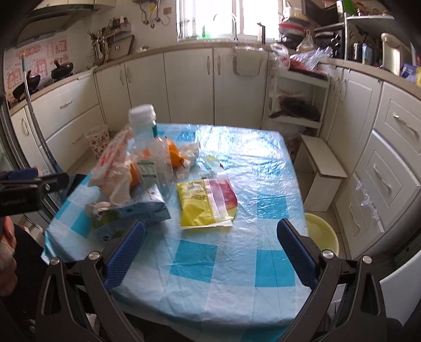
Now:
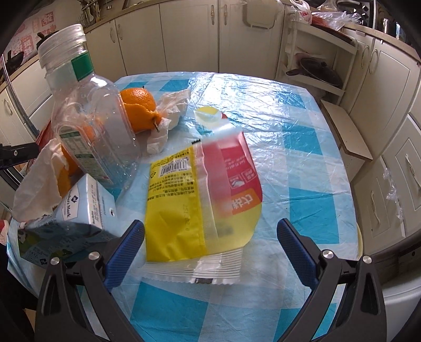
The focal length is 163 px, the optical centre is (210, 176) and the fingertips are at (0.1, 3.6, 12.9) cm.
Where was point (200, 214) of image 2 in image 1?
[210, 208]
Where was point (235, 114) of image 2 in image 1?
[227, 157]
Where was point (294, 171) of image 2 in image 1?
[260, 186]
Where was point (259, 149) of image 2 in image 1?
[240, 176]
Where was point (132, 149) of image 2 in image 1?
[171, 176]
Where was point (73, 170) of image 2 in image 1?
[135, 183]
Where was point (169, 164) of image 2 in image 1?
[191, 185]
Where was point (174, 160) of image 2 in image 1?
[194, 184]
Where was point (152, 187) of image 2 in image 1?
[184, 194]
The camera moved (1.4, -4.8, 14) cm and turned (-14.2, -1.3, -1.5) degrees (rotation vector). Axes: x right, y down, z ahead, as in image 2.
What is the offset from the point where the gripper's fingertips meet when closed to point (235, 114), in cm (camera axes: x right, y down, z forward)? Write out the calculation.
Same point in image 1: (227, 157)
Lens distortion: small
Without the rotation = (227, 157) rotated by (14.2, 1.3, 1.5) degrees = (233, 114)
Parallax in x = 233 - 235 = -2 px, too small to triangulate
Depth by eye ≈ 21.4 cm
Right of the camera ≈ 3.5 cm
Down from the camera ≈ -8.6 cm
Offset = (right, down, depth) - fingertips = (3.5, -8.6, 21.4) - (0.1, 3.6, 12.9) = (3.4, -12.2, 8.5) cm
Between the fingers? no
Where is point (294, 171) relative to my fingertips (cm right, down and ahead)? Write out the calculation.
Same point in image 1: (260, 186)
Lens distortion: too large to triangulate
Depth by eye ≈ 15.6 cm
Right of the camera ≈ 8.9 cm
Down from the camera ≈ -0.5 cm
Offset = (right, down, depth) - fingertips = (8.9, -0.5, 15.6) - (0.1, 3.6, 12.9) = (8.8, -4.1, 2.7) cm
Between the fingers? no
